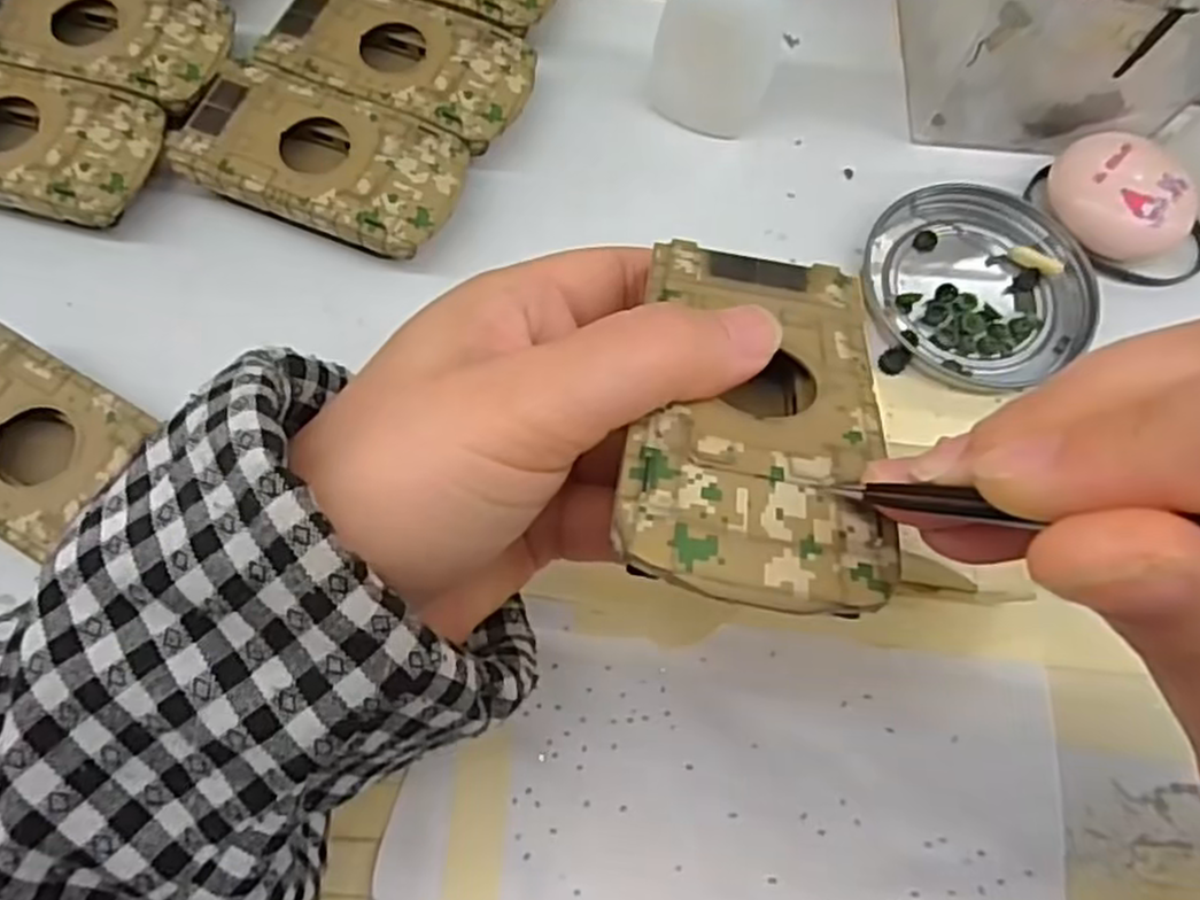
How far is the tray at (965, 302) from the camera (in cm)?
29.9
